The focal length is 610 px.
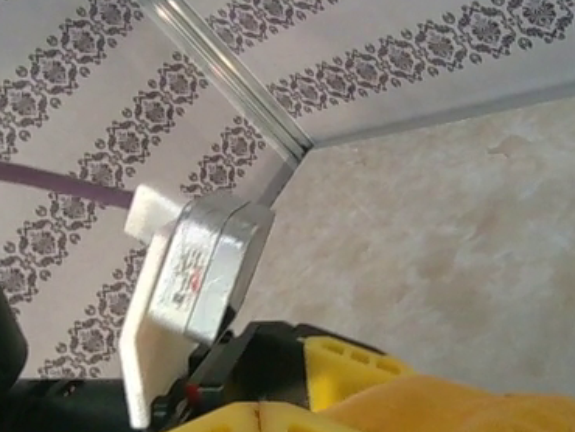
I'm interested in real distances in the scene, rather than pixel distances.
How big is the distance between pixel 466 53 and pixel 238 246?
0.561 m

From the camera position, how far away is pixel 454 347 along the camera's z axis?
0.475 meters

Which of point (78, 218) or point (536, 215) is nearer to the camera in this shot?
point (536, 215)

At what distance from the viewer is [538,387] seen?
0.405 meters

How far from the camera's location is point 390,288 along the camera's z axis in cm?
57.5

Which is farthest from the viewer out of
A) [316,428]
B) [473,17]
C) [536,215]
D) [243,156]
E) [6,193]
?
[243,156]

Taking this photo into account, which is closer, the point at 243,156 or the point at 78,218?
the point at 78,218

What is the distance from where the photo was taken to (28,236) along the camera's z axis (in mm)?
754

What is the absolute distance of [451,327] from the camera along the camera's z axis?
1.616ft

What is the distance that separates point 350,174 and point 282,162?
0.219 meters

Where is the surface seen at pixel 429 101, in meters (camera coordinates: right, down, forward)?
(0.175, -0.141, 0.763)

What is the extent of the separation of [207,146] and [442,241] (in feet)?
1.455

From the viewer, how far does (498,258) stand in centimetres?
50.9

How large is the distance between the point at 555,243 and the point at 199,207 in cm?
37.3

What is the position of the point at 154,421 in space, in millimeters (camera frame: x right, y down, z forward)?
(-43, 67, 198)

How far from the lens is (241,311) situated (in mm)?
732

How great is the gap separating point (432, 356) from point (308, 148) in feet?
1.765

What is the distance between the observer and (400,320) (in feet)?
1.759

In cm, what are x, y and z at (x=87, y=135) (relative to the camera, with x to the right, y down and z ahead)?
(-26.7, -10.7, 80.1)

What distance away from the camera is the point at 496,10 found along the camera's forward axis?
61.1cm

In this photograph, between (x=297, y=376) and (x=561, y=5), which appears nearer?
(x=297, y=376)

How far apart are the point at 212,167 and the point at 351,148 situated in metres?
0.216

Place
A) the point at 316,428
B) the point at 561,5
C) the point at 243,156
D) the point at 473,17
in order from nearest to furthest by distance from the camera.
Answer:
1. the point at 316,428
2. the point at 561,5
3. the point at 473,17
4. the point at 243,156
